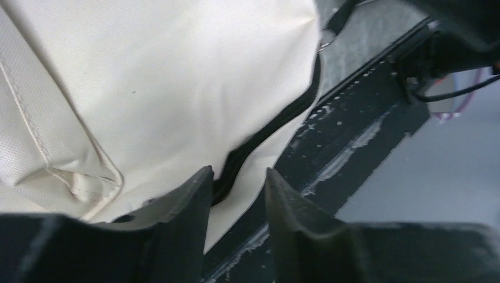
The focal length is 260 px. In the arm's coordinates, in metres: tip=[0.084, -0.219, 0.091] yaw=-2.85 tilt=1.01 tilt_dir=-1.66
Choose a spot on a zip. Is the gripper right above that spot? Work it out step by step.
Zip: at (236, 164)
Spot straight below the gripper: (195, 164)
Gap right in the image ≈ 0.014 m
Gap up in the image ≈ 0.003 m
Image right, in the arm's axes = (cos(yaw), sin(yaw)) = (cos(-2.85), sin(-2.85)) = (-0.958, -0.287)
Image up, in the arm's axes = (-sin(yaw), cos(yaw)) = (0.287, -0.958)
Move = gap right × image right + gap up × image up = 0.014 × (-0.958, -0.287) + 0.003 × (0.287, -0.958) = (-0.013, -0.007) m
Goal = tip + move = (0.084, -0.219) + (-0.013, -0.007) = (0.071, -0.226) m
Distance to move = √((-0.013)² + (-0.007)²) = 0.015 m
Lined up (within 0.02 m)? 0.015 < 0.02, so yes
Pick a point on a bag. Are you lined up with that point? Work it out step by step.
Bag: at (157, 88)
Spot straight below the gripper: (195, 164)
Gap right in the image ≈ -0.038 m
Gap up in the image ≈ 0.054 m
Image right, in the arm's axes = (cos(yaw), sin(yaw)) = (cos(-2.85), sin(-2.85)) = (-0.958, -0.287)
Image up, in the arm's axes = (-sin(yaw), cos(yaw)) = (0.287, -0.958)
Move = gap right × image right + gap up × image up = -0.038 × (-0.958, -0.287) + 0.054 × (0.287, -0.958) = (0.052, -0.041) m
Goal = tip + move = (0.084, -0.219) + (0.052, -0.041) = (0.136, -0.260) m
Distance to move = √(0.052² + (-0.041)²) = 0.066 m
Lined up (within 0.02 m)? 0.066 ≥ 0.02, so no
